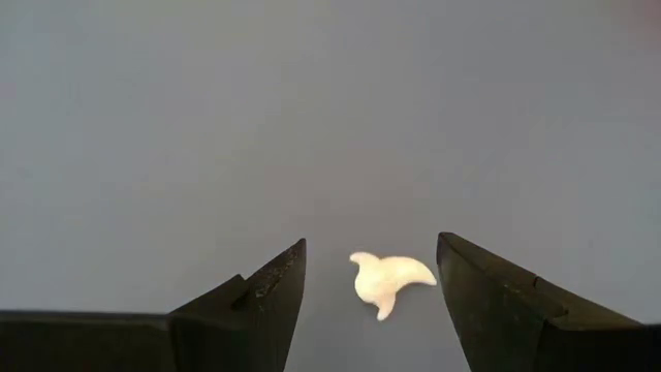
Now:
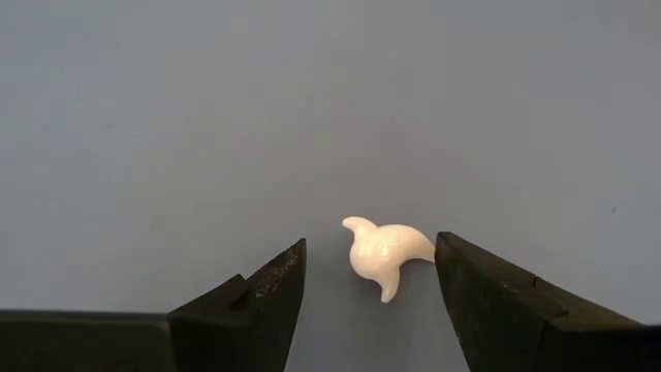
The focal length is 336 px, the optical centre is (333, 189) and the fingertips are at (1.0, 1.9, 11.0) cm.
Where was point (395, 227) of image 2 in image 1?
[395, 258]
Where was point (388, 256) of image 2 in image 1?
[388, 281]
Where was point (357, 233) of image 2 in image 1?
[362, 264]
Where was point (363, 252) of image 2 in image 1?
[366, 279]
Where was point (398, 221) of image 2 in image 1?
[397, 251]
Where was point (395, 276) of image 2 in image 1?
[392, 297]
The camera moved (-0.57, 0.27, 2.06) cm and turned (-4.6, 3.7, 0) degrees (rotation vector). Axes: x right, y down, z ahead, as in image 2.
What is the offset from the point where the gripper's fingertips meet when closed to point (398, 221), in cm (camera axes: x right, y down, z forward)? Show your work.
In image 1: (397, 251)
Lens distortion: small
Without the rotation = (397, 251) rotated by (4.6, -3.7, 0) degrees = (374, 223)
Disparity in x = 374 - 398 = -24 px
Pixels from centre = 374 - 333 = 41 px
Depth = (focal length · move right - pixels from centre · move ahead) / disparity = (336 · (-0.57) - 41 · 2.06) / (-24) = (-191.52 - 84.46) / (-24) = -275.98 / (-24) = 11.5 cm
Right of the camera = (x - centre x) · depth / focal length = (398 - 333) · 11.5 / 336 = 2.2 cm
Down from the camera = (y - centre y) · depth / focal length = (221 - 189) · 11.5 / 336 = 1.1 cm
From the fingertips = (right, down, depth) - fingertips = (2.2, 1.1, 11.5) - (1.0, 1.9, 11.0) = (1.2, -0.8, 0.5) cm
Between the fingers? maybe
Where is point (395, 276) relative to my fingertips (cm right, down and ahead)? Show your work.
In image 1: (392, 297)
Lens distortion: small
Without the rotation = (392, 297) rotated by (4.6, -3.7, 0) degrees = (369, 267)
Disparity in x = 369 - 395 = -26 px
Pixels from centre = 369 - 333 = 36 px
Depth = (focal length · move right - pixels from centre · move ahead) / disparity = (336 · (-0.57) - 36 · 2.06) / (-26) = (-191.52 - 74.16) / (-26) = -265.68 / (-26) = 10.2 cm
Right of the camera = (x - centre x) · depth / focal length = (395 - 333) · 10.2 / 336 = 1.9 cm
Down from the camera = (y - centre y) · depth / focal length = (276 - 189) · 10.2 / 336 = 2.6 cm
From the fingertips = (right, down, depth) - fingertips = (1.9, 2.6, 10.2) - (1.0, 1.9, 11.0) = (0.9, 0.7, -0.8) cm
Between the fingers? yes
